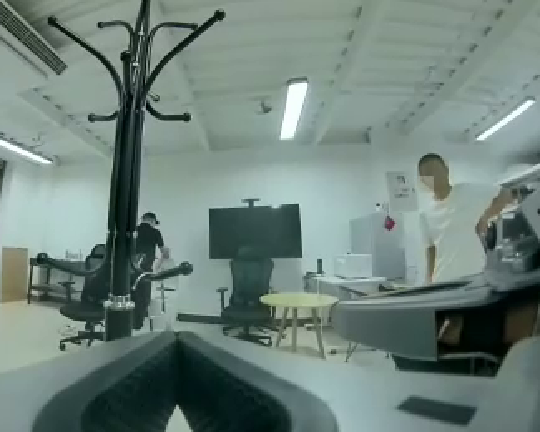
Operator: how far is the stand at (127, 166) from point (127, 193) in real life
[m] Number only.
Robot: 0.06
